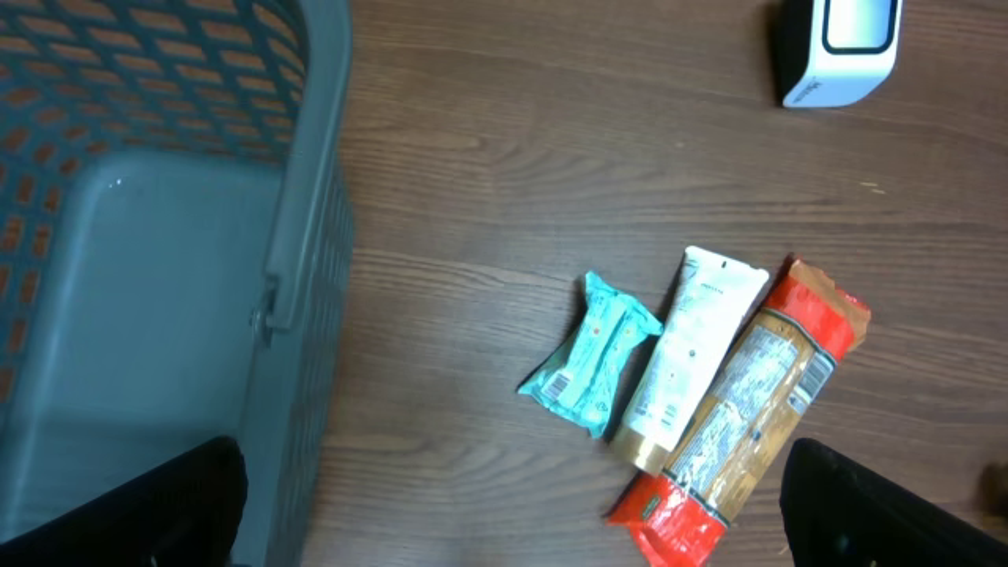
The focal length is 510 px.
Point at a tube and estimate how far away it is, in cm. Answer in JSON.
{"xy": [722, 282], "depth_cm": 46.6}
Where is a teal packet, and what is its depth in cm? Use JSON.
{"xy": [572, 385], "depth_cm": 43.8}
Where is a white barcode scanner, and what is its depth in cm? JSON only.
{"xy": [838, 33], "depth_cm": 46.4}
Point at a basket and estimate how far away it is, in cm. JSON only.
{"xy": [177, 227], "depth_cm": 43.8}
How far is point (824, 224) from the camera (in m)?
0.52
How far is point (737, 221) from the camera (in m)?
0.51
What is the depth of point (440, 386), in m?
0.46
